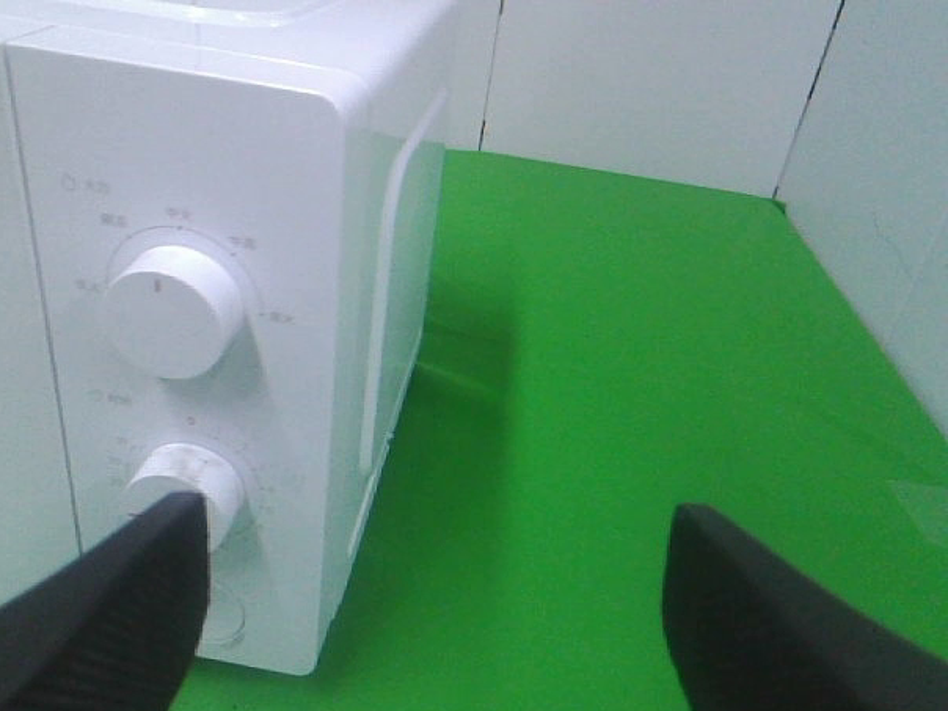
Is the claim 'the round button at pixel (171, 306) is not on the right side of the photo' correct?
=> Yes
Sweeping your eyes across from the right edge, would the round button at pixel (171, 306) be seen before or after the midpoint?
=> After
